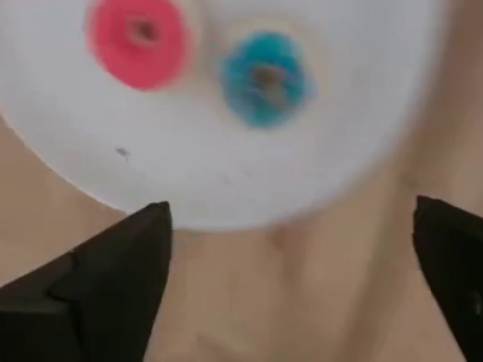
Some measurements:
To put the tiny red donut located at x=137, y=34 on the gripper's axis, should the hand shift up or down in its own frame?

up

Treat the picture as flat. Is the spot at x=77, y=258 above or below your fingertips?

below

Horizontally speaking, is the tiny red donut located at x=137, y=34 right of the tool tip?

no

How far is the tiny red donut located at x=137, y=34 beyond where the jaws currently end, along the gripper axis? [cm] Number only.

10.9

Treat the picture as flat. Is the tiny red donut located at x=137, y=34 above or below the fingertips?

above

